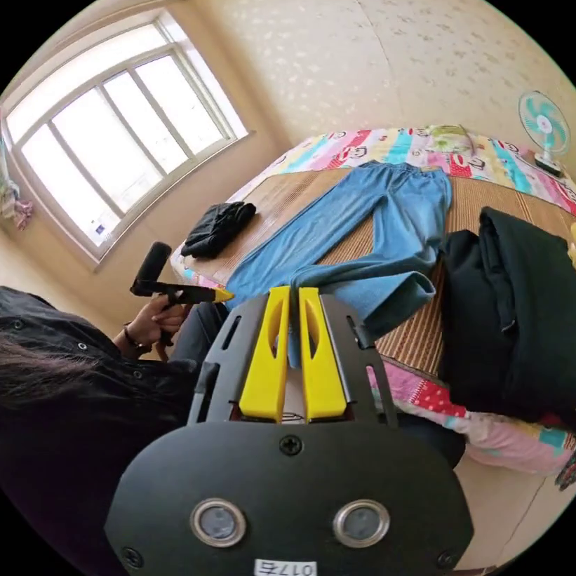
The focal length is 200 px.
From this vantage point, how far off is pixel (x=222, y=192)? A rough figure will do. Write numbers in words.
fifty-two inches
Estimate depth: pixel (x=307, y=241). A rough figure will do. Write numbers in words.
twenty inches
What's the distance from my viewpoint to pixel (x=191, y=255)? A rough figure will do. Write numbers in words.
twenty-eight inches
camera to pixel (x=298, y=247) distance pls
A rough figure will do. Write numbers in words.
twenty inches
